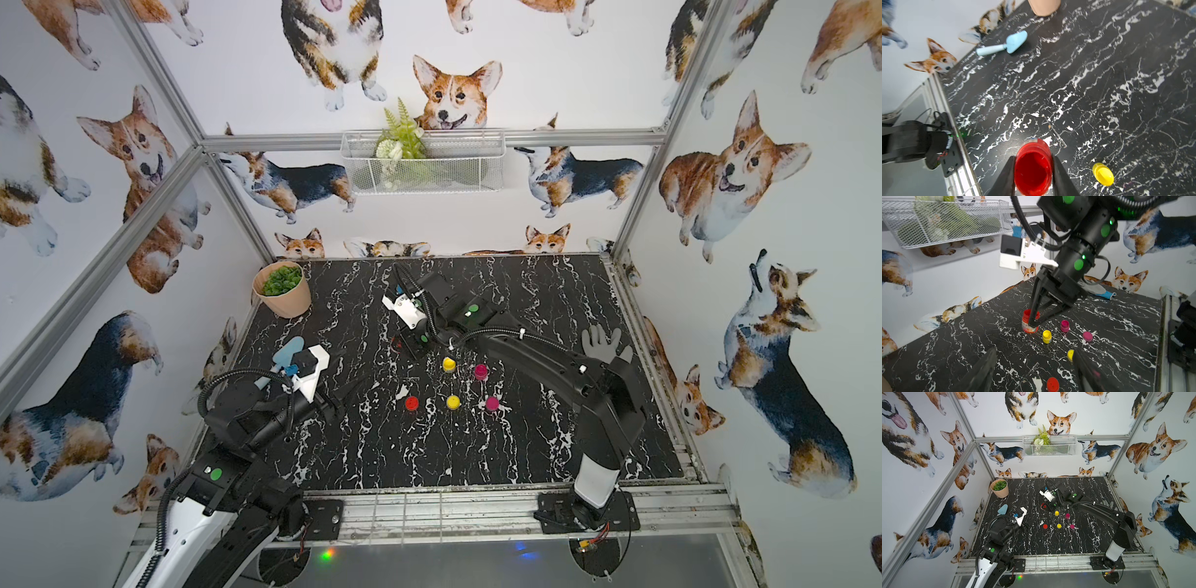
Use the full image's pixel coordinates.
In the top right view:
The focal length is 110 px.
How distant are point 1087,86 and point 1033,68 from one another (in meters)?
0.173

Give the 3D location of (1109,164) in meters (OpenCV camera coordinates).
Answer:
(0.168, 0.137, 0.245)

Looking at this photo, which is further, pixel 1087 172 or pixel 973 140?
pixel 973 140

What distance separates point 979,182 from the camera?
1.031ft

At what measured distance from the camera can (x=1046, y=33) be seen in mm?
382

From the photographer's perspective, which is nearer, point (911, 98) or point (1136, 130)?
point (1136, 130)

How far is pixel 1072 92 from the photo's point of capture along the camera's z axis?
1.007 ft

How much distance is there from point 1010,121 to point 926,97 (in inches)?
16.02

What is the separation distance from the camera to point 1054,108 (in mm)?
309

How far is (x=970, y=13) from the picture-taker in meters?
0.423

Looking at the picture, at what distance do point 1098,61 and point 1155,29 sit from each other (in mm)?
160

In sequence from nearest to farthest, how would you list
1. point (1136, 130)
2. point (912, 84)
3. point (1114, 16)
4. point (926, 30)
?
point (1136, 130) → point (1114, 16) → point (926, 30) → point (912, 84)

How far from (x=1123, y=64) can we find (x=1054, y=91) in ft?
0.629

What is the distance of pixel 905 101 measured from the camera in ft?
1.630

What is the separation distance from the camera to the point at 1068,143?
27.8 cm

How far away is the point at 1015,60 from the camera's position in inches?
15.31

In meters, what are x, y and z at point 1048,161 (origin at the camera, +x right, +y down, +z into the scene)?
(0.010, 0.043, 0.082)
